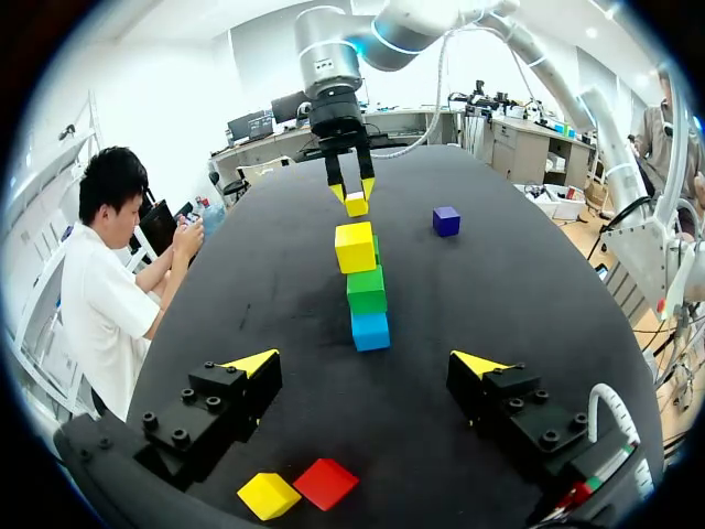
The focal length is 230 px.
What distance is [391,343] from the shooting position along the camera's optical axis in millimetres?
209

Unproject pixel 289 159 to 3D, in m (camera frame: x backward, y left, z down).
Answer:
(-1.373, 0.498, -0.739)

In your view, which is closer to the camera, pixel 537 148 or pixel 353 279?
pixel 353 279

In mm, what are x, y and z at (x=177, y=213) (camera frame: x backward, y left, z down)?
(-1652, 1782, -542)

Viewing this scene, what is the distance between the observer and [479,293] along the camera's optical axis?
0.234 metres

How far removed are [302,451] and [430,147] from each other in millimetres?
829

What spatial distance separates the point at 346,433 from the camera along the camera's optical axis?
15.1cm

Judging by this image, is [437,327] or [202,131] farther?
[202,131]

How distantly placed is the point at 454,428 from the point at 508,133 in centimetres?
211.7

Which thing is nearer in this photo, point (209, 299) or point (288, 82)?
point (209, 299)

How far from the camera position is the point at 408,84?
212.0cm

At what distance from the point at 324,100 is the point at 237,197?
2.351 metres

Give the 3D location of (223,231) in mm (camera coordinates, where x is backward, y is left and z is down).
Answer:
(-437, 307, -83)

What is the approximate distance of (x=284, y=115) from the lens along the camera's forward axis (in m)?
2.284

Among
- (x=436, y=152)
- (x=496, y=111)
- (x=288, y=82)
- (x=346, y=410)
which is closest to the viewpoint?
(x=346, y=410)

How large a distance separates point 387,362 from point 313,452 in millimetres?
104

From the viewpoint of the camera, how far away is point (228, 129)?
2.072 m

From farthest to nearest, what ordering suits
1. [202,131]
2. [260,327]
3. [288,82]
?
[288,82] → [202,131] → [260,327]

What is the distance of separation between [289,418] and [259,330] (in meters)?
0.110

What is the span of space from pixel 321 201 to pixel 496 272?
1.156ft

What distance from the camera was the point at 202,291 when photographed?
0.302 meters

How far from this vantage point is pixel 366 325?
7.57 inches

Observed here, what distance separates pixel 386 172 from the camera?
53.0 centimetres
